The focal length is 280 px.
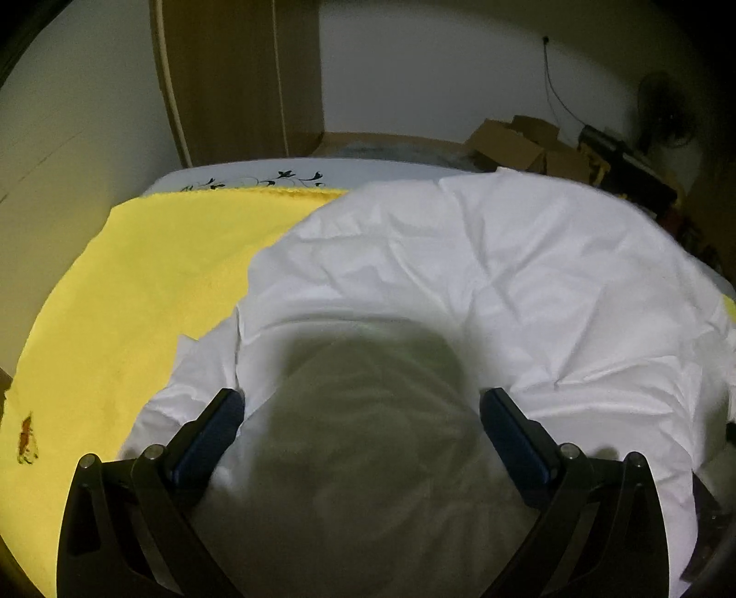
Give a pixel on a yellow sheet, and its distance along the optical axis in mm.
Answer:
(138, 299), 176 mm

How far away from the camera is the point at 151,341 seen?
153 millimetres

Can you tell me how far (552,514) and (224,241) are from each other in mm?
255

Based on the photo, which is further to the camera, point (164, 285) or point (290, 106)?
point (290, 106)

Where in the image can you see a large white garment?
(483, 276)

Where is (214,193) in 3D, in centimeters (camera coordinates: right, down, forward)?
(-16.6, -13.2, 26.8)

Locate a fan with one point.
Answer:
(662, 115)

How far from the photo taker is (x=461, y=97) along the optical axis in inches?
40.81

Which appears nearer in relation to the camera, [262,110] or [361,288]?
[361,288]

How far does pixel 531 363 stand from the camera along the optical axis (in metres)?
0.13

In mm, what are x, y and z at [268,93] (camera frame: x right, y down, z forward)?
(-306, -708, 682)

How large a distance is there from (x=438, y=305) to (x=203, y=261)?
0.18m

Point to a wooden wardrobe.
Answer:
(239,78)

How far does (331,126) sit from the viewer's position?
128.3 centimetres

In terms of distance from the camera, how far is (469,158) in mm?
1164

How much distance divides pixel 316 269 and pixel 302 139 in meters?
1.18

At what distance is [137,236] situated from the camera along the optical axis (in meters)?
0.23

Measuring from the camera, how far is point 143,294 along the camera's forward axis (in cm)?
17.9

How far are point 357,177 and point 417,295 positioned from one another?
21.2 cm

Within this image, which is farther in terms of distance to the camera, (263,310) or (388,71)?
(388,71)

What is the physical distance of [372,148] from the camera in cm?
124.1
